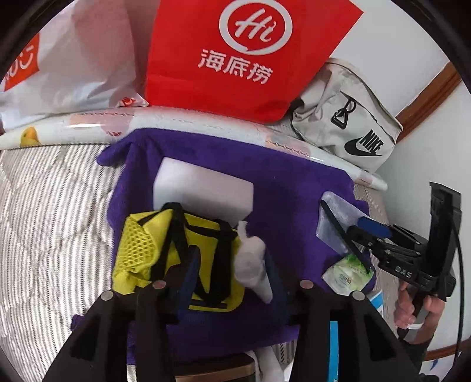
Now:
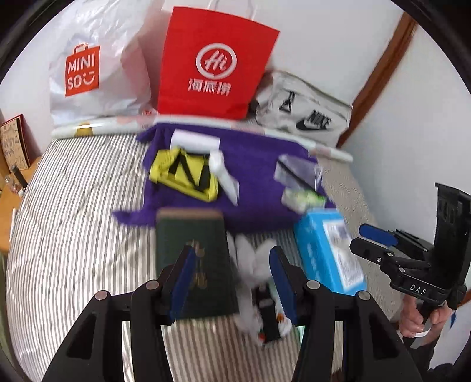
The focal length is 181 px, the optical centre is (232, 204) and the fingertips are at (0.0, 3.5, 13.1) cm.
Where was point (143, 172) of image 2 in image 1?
[109, 232]
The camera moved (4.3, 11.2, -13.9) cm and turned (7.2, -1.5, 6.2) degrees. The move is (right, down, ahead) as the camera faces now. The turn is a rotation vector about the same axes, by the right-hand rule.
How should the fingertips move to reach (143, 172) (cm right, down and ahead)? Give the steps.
Same point in image 1: (109, 232)
Lens distortion: too large to triangulate
Depth ≈ 28.0 cm
Right of the camera ≈ -15.3 cm
Down from the camera ≈ -5.5 cm
From the fingertips = (right, down, depth) - fingertips = (-15.3, -5.5, 28.0) - (0.0, 3.5, 13.1) = (-15.3, -9.0, 14.9) cm
Between the fingers? no
